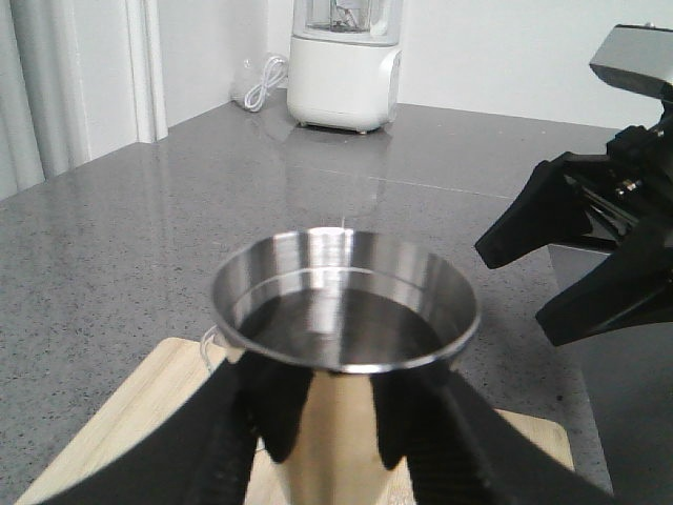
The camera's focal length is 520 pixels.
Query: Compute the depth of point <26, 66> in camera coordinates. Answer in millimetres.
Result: 636 mm.
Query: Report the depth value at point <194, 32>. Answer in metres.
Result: 0.946 m.
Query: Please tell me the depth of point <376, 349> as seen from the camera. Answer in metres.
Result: 0.109 m.
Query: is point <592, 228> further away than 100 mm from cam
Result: Yes.
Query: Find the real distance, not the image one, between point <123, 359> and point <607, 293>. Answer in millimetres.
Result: 316 mm.
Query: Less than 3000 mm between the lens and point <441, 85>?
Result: Yes.
